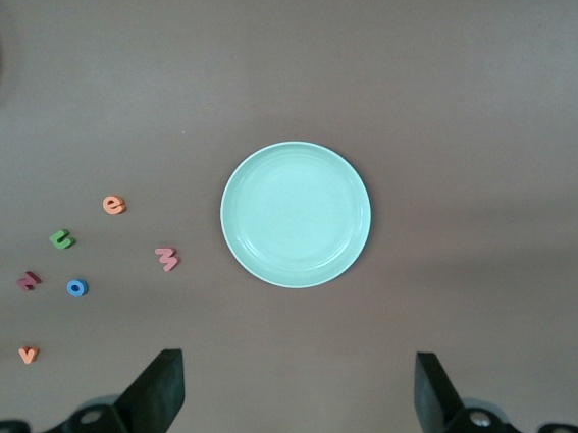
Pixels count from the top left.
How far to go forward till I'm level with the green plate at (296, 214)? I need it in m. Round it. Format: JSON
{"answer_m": 0.39}
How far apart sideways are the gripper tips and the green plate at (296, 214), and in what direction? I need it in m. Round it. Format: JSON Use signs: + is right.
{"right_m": -0.03}
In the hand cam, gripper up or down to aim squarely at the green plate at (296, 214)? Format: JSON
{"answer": "up"}
